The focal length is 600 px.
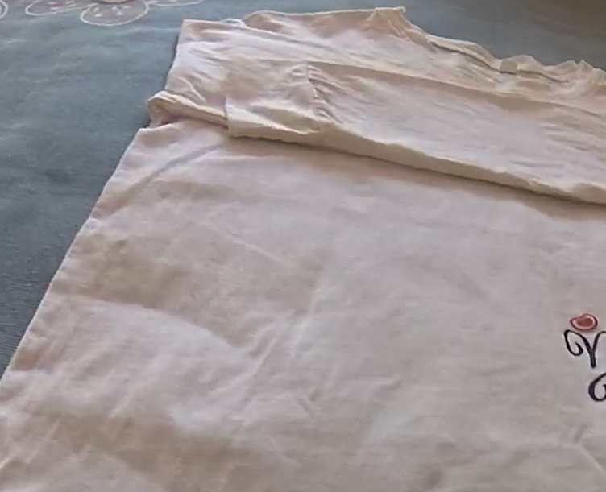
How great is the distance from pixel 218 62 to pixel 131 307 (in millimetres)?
214

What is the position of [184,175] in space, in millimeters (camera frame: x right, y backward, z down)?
(-60, -301, -37)

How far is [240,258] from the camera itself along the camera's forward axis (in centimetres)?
26.4

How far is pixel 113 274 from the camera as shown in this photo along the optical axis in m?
0.251

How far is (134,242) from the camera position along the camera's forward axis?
10.44 inches

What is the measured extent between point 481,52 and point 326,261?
1.032 feet

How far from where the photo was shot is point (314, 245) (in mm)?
272

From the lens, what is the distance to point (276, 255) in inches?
10.44

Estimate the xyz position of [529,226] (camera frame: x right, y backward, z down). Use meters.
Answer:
(0.118, -0.300, -0.013)

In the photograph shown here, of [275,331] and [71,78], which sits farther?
[71,78]

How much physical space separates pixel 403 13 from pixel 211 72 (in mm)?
200

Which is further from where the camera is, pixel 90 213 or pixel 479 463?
pixel 90 213

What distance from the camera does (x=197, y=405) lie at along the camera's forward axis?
0.680 ft

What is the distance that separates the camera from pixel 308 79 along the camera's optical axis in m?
0.373

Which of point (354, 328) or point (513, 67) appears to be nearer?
point (354, 328)

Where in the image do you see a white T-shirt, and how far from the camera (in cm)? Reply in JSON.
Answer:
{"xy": [362, 318], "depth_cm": 24.3}

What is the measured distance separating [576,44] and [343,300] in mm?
469

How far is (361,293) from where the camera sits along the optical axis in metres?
0.253
